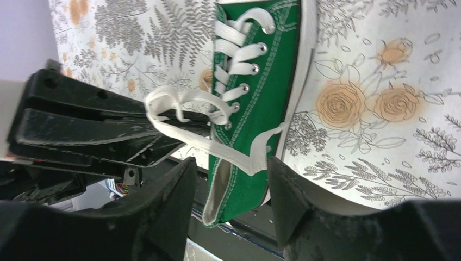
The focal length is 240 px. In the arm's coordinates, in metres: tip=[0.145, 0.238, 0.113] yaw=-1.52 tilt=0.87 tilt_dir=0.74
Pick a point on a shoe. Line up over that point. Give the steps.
Shoe: at (265, 43)
Spot straight below the gripper: (264, 145)
Error right in the image ≈ -0.015 m
Error up in the image ≈ 0.078 m
Image right, in the arm's axes = (cos(yaw), sin(yaw)) = (cos(-1.52), sin(-1.52)) = (0.051, -0.999)
Image up, in the arm's axes = (-sin(yaw), cos(yaw)) = (0.999, 0.051)
Move = error right * image right + error up * image up = -0.015 * (0.051, -0.999) + 0.078 * (0.999, 0.051) = (0.077, 0.019) m
New position = tip + move = (0.145, 0.238) + (0.077, 0.019) = (0.222, 0.257) m
Distance to move = sqrt(0.077^2 + 0.019^2) = 0.079 m
Lined up to begin with (within 0.02 m)? 0.079 >= 0.02, so no
